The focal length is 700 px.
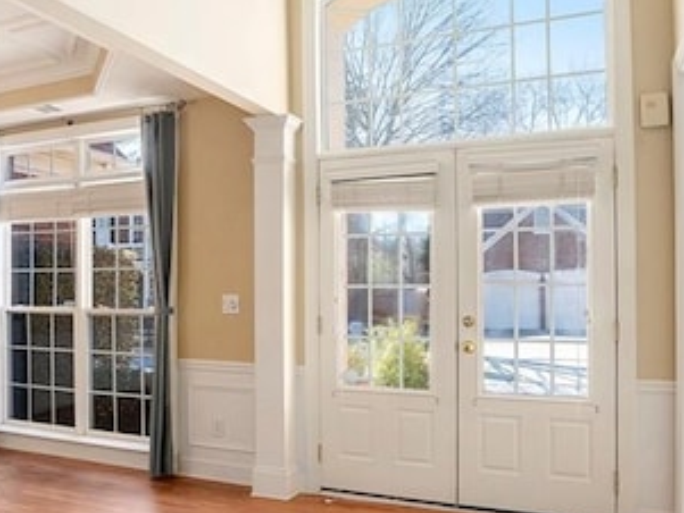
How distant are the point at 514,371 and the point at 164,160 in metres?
2.82

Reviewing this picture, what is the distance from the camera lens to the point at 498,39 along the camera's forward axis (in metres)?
4.51

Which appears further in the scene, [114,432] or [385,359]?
[114,432]

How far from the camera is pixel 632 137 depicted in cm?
413

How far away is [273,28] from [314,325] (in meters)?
1.97

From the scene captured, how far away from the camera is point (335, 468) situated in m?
4.61

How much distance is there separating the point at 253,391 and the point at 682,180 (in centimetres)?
291

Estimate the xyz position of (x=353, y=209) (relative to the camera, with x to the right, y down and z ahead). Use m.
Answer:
(0.05, -0.30, 4.66)

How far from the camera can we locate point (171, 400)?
16.3 feet

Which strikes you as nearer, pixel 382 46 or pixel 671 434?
pixel 671 434

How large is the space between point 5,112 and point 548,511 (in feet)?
15.8

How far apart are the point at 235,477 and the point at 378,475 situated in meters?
1.07

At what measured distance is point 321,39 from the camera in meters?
4.86

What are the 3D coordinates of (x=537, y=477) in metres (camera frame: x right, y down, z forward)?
(1.13, 1.32, 4.20)

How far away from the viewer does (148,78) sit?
463cm

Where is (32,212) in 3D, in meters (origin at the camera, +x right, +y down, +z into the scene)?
(-2.66, -0.38, 5.72)

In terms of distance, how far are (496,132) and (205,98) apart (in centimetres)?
209

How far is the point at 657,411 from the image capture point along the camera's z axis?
403cm

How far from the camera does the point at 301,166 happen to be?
15.7 feet

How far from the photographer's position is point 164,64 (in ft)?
11.2

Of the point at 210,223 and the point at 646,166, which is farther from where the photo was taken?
the point at 210,223
